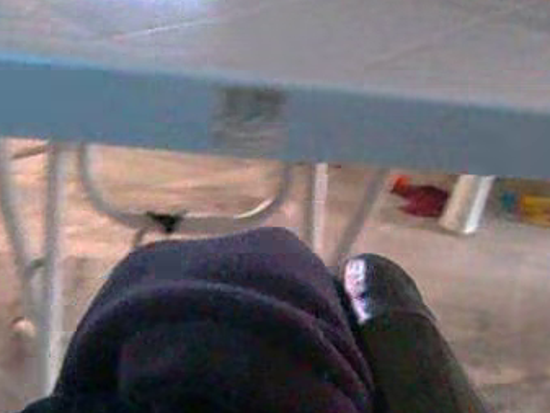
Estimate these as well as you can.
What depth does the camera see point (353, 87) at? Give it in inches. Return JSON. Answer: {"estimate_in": 12.5}
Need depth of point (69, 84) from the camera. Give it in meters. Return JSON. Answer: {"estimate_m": 0.295}
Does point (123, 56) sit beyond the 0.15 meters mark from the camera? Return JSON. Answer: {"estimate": true}
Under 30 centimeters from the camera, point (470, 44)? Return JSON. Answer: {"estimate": false}
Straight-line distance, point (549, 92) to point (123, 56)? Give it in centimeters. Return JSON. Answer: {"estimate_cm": 22.9}
